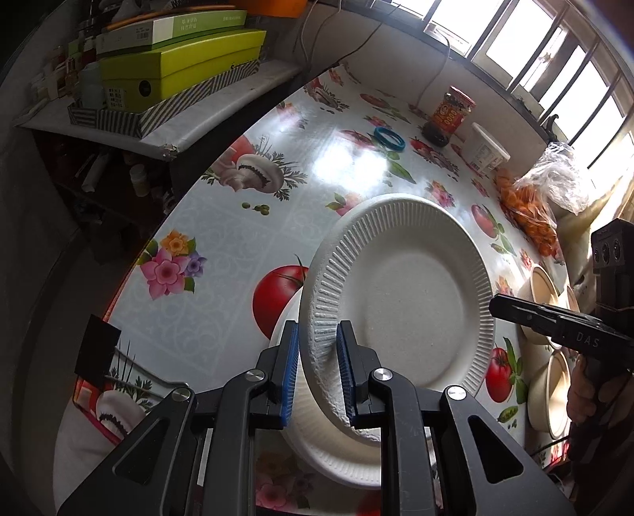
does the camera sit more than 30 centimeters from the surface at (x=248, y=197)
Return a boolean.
False

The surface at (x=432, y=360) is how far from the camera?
About 14.7 centimeters.

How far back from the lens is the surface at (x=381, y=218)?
About 14.8 centimeters.

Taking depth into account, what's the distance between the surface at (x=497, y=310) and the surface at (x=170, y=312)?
About 25.2 centimeters.

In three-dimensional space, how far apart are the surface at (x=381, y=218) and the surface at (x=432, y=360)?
About 10.4 centimeters.

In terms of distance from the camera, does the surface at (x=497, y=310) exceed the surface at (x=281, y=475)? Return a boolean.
True

